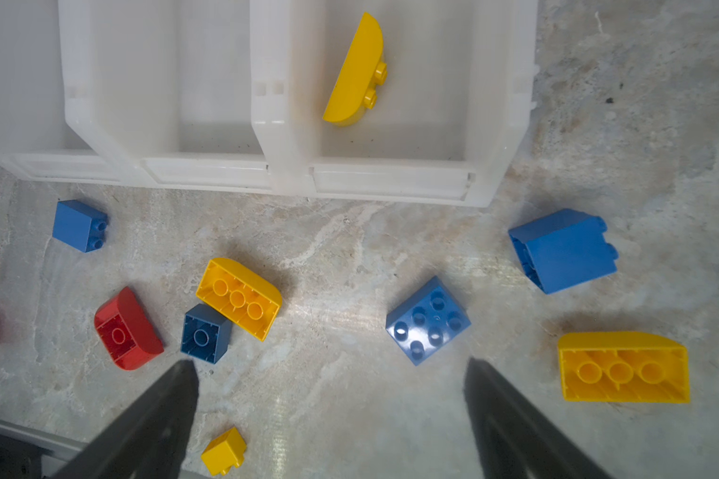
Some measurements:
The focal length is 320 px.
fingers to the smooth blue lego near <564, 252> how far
6.2 inches.
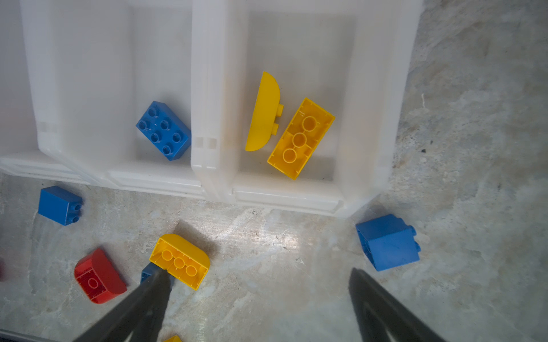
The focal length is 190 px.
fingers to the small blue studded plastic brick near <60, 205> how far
10.9 inches.
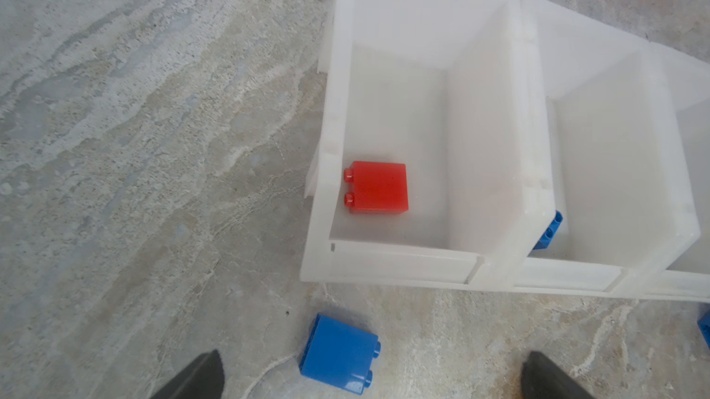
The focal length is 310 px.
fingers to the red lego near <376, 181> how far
5.0 inches.
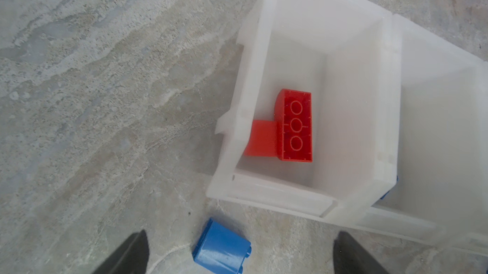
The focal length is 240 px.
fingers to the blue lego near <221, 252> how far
4.4 inches.
